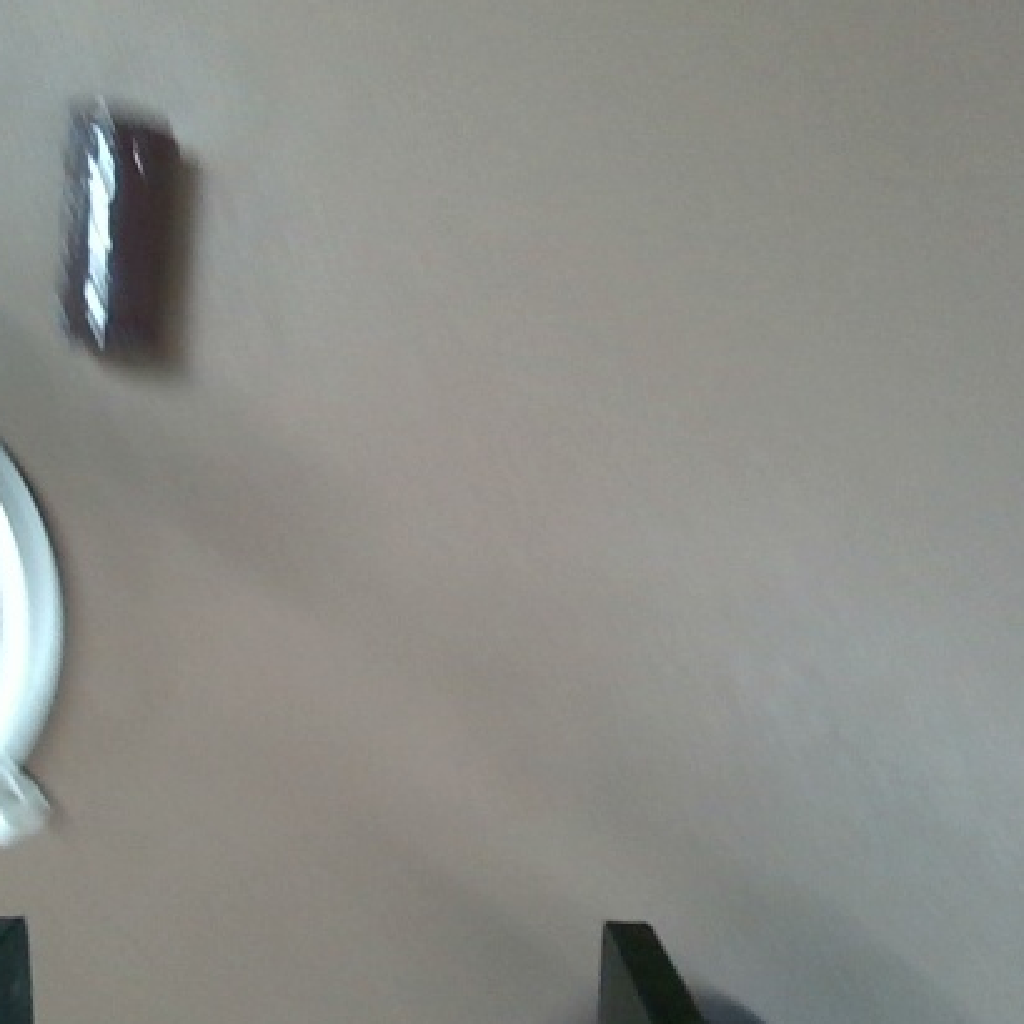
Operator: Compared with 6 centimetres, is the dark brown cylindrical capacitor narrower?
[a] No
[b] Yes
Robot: b
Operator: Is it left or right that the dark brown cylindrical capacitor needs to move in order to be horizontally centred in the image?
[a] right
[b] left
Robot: a
